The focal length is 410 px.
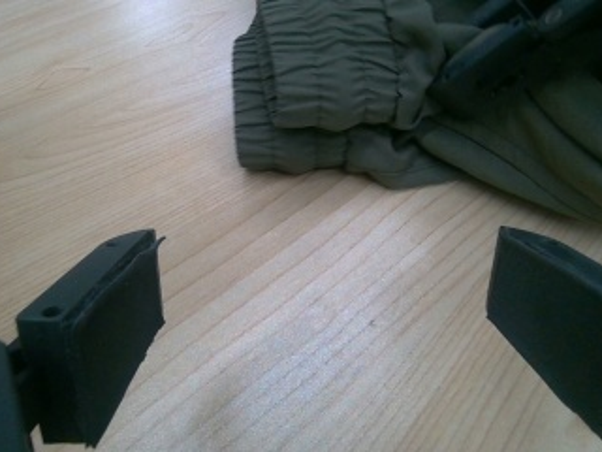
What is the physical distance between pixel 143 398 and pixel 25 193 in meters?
0.115

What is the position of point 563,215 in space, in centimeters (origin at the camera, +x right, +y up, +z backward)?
(11.2, 0.4, -17.8)

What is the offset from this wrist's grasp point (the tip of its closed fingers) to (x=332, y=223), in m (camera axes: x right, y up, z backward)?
(0.008, 0.009, -0.060)

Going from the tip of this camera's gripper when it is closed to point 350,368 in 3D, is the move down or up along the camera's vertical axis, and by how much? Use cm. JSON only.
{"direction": "down", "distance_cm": 4.1}

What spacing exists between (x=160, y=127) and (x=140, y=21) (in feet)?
0.363

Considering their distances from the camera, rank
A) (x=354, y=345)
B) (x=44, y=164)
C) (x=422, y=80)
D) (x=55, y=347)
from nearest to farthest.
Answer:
(x=55, y=347), (x=354, y=345), (x=422, y=80), (x=44, y=164)

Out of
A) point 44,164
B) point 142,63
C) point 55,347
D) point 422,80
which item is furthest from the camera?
point 142,63

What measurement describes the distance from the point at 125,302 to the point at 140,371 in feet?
0.235

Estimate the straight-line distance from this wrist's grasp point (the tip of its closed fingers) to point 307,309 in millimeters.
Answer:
44

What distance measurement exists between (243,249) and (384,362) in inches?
2.69

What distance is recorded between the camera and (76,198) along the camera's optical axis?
0.588 ft

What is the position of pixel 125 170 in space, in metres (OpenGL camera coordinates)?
(-0.083, 0.026, -0.189)

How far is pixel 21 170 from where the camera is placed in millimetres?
189

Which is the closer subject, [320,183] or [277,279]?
[277,279]

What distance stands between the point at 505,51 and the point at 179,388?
0.530ft

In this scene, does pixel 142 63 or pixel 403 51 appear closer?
pixel 403 51

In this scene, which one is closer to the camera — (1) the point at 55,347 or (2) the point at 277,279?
(1) the point at 55,347

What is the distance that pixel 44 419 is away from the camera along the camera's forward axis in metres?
0.064

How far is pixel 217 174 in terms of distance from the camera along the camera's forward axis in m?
0.189

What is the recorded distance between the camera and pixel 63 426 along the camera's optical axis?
0.210 feet

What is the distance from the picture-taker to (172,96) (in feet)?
0.726

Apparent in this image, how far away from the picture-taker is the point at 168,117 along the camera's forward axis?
0.211 metres

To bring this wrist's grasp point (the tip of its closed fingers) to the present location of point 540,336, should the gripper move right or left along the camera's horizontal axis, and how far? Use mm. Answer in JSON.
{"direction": "right", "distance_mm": 43}

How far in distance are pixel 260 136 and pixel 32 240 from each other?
106mm

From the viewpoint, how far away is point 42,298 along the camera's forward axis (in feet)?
0.214

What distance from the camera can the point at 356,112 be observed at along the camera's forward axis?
168 mm

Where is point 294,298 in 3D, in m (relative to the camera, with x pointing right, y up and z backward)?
(-0.003, -0.027, -0.153)
